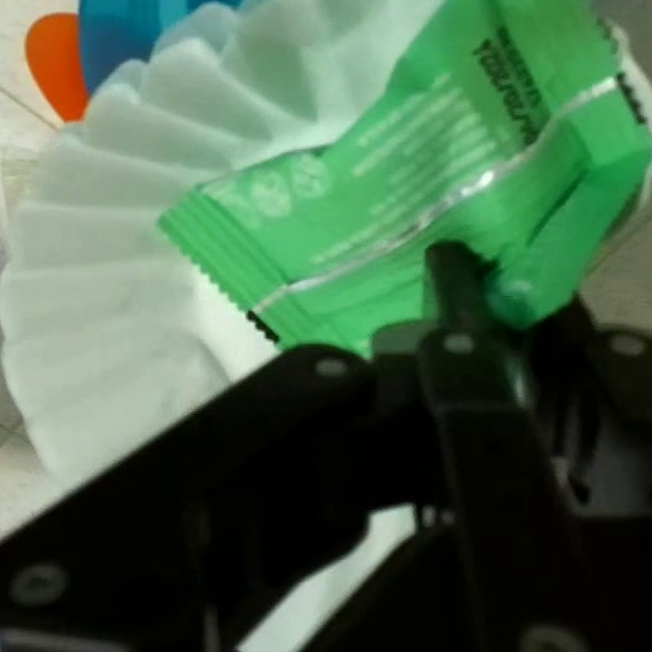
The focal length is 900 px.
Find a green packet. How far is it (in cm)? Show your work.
Location: (489, 160)
Opposite edges: (376, 102), (550, 313)
Size in the image = √((550 − 376)² + (313 − 102)²) = 273 px
Real size ≈ 4.7 cm
Distance = focal length × real size / size in the image = 900 × 4.7 / 273 = 15.5 cm
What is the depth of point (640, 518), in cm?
9.6
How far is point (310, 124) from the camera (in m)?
0.176
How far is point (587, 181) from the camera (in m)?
0.152
